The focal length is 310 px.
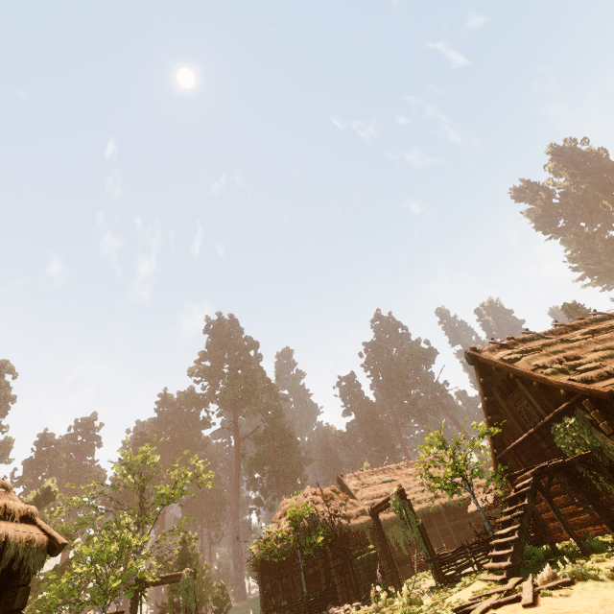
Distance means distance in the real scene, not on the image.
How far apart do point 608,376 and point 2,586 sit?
16842 mm

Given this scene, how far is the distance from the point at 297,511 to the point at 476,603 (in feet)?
37.1

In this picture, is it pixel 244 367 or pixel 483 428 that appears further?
pixel 244 367

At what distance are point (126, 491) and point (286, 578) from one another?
38.3 metres

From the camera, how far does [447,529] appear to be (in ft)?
78.9

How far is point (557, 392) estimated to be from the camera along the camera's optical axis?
38.1 feet

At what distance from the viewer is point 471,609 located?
712cm

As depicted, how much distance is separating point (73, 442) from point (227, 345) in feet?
104

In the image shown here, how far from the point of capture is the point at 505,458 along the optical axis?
15.3m

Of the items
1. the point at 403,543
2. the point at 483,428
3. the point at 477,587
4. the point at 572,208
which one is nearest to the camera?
the point at 477,587

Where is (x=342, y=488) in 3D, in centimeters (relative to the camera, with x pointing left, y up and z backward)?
(-324, -1681, -2839)

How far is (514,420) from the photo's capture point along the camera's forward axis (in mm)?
14227

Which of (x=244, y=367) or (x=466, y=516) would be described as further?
(x=244, y=367)

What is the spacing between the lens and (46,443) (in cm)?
4803

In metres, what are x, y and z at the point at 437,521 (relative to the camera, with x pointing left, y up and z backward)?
(-10.35, -16.95, -24.27)

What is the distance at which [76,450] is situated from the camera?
175ft

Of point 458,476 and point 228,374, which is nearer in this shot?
point 458,476

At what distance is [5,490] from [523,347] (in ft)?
60.3

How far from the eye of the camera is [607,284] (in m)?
70.2

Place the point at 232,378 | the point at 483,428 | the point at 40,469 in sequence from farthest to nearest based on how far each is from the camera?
the point at 232,378 → the point at 40,469 → the point at 483,428

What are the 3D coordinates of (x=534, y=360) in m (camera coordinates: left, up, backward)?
(-9.45, -2.21, -12.73)

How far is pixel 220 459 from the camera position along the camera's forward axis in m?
70.8

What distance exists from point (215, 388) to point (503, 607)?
61.6 meters
